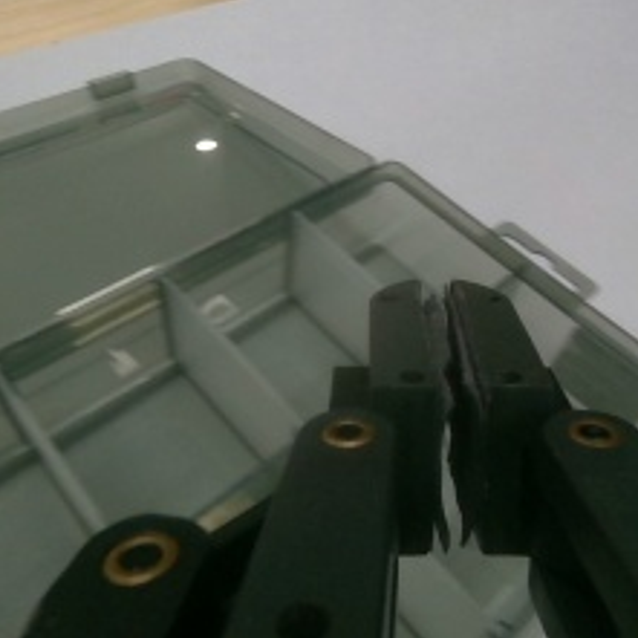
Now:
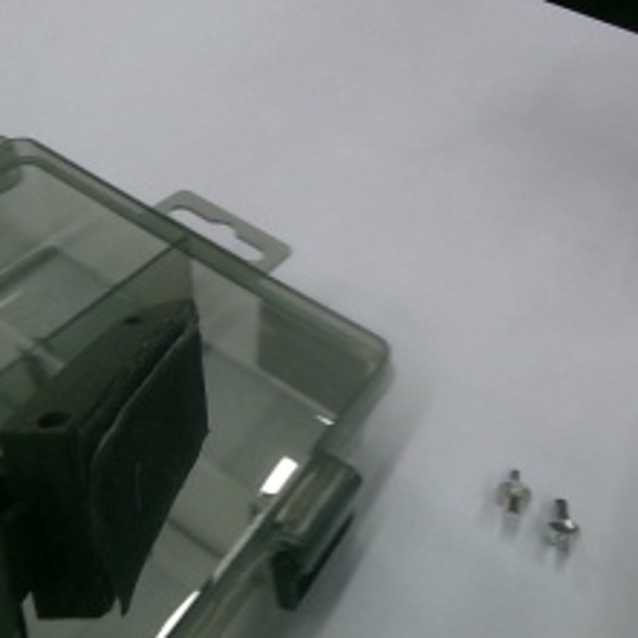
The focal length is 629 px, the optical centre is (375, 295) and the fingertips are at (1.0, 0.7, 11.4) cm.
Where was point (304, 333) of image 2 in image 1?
[611, 360]
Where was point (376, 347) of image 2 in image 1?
out of view
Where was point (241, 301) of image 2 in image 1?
[559, 324]
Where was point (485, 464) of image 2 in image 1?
out of view
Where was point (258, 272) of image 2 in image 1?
[582, 303]
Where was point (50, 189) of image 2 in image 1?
[401, 201]
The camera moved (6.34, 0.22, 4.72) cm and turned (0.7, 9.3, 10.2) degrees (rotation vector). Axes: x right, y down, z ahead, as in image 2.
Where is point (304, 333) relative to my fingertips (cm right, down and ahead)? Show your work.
Same point in image 1: (611, 360)
Lens distortion: small
Corrected for the turn = (611, 360) rotated by (-0.7, -9.3, -10.2) degrees = (509, 332)
Disparity in x = 509 - 304 = 205 px
Pixels from centre = 509 - 375 = 134 px
Depth = (focal length * move right - pixels from centre * move ahead) / disparity = (629 * 6.34 - 134 * 4.72) / 205 = (3987.86 - 632.48) / 205 = 3355.38 / 205 = 16.4 cm
Right of the camera = (x - centre x) * depth / focal length = (304 - 375) * 16.4 / 629 = -1.9 cm
Down from the camera = (y - centre y) * depth / focal length = (333 - 295) * 16.4 / 629 = 1.0 cm
From the fingertips = (right, down, depth) - fingertips = (-1.9, 1.0, 16.4) - (1.0, 0.7, 11.4) = (-2.9, 0.3, 5.0) cm
Between the fingers? no
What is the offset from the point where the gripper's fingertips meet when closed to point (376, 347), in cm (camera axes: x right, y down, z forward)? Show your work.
Same point in image 1: out of view, so can't triangulate
Estimated depth ~ 15.1 cm
Right of the camera = (x - centre x) * depth / focal length = (376 - 375) * 15.1 / 629 = 0.0 cm
Down from the camera = (y - centre y) * depth / focal length = (347 - 295) * 15.1 / 629 = 1.2 cm
From the fingertips = (right, down, depth) - fingertips = (0.0, 1.2, 15.1) - (1.0, 0.7, 11.4) = (-1.0, 0.5, 3.7) cm
Between the fingers? no
